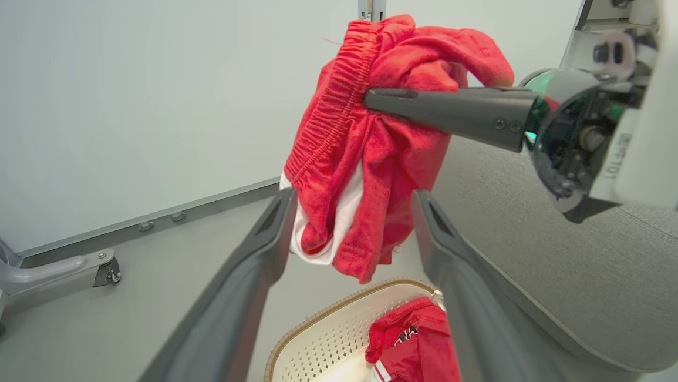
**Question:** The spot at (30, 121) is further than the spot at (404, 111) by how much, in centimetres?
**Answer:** 39.9 centimeters.

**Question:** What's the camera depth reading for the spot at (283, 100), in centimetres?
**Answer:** 75.8 centimeters.

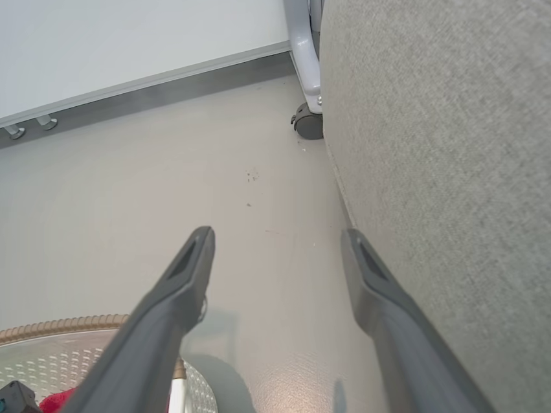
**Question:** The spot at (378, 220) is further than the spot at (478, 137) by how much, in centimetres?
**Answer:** 9.0 centimeters.

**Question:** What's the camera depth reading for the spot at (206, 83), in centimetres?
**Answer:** 69.8 centimeters.

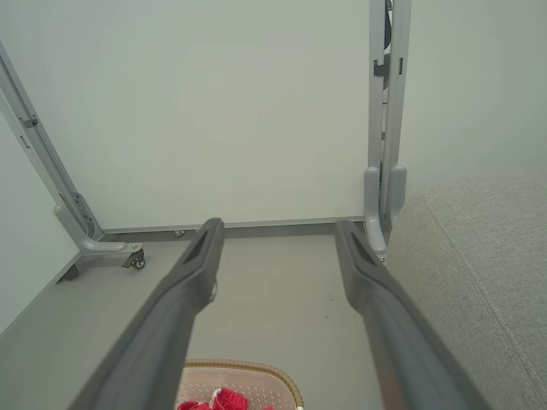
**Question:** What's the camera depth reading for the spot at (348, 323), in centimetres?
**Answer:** 62.8 centimeters.

